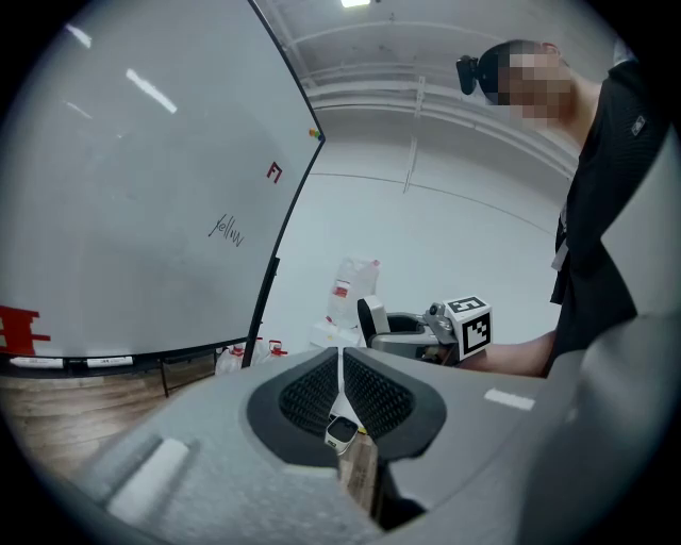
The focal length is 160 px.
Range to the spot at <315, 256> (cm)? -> 141.7 cm
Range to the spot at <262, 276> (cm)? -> 55.4 cm
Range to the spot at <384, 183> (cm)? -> 139.0 cm
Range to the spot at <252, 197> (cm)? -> 42.4 cm
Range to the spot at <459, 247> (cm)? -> 115.2 cm
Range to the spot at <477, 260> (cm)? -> 110.0 cm
